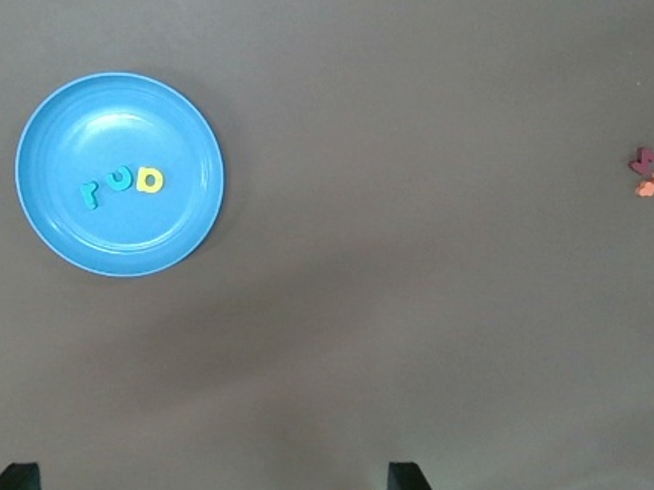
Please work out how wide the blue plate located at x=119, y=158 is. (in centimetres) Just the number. 19.7
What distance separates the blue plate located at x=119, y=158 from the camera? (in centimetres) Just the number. 57.7
